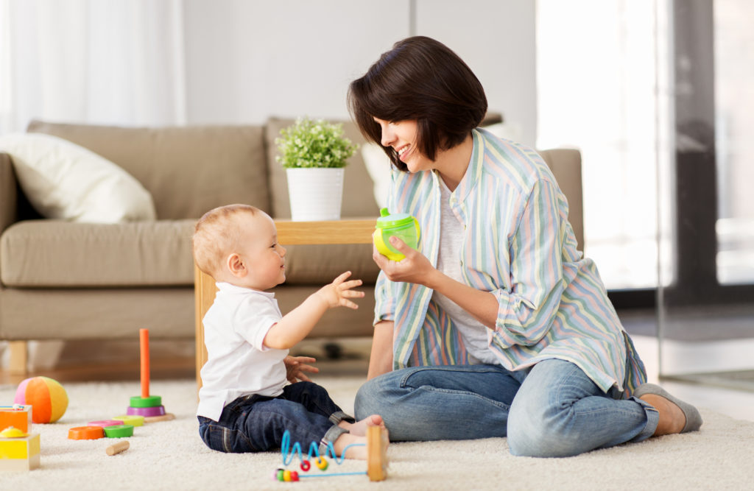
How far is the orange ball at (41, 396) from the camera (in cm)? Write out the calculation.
Endpoints: (13, 399), (68, 399)
Actual size ≈ 11.7 cm
Size in the image = 68 - 13 = 55 px
Focal length ≈ 2170 px
Distance from the camera = focal length · actual size / size in the image = 2170 · 11.7 / 55 = 461.6 cm
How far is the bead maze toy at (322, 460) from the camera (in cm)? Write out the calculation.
Endpoints: (280, 453), (387, 453)
Actual size ≈ 20.2 cm
Size in the image = 387 - 280 = 107 px
Distance from the camera = focal length · actual size / size in the image = 2170 · 20.2 / 107 = 409.7 cm
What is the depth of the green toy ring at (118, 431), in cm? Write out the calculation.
Endpoints: (104, 432), (133, 430)
Actual size ≈ 6.1 cm
Size in the image = √((133 - 104)² + (432 - 430)²) = 29 px
Distance from the camera = focal length · actual size / size in the image = 2170 · 6.1 / 29 = 456.4 cm
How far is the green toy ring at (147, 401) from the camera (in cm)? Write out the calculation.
Endpoints: (129, 401), (161, 401)
Actual size ≈ 7.0 cm
Size in the image = 161 - 129 = 32 px
Distance from the camera = focal length · actual size / size in the image = 2170 · 7.0 / 32 = 474.7 cm
